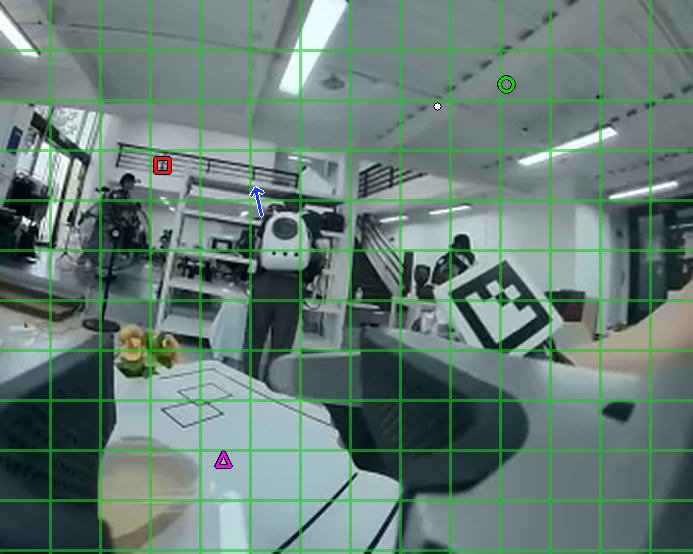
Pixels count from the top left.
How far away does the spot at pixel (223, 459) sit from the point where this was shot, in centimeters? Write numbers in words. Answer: Forty-one centimetres.
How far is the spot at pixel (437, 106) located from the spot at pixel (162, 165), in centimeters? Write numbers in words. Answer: Three hundred thirty-eight centimetres.
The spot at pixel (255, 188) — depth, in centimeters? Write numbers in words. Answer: Three hundred seven centimetres.
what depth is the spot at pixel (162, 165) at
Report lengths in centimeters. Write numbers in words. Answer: Three hundred twenty-two centimetres.
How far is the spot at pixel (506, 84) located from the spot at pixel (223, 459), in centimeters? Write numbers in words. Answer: Three hundred twenty-six centimetres.
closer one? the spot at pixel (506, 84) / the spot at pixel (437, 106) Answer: The spot at pixel (506, 84).
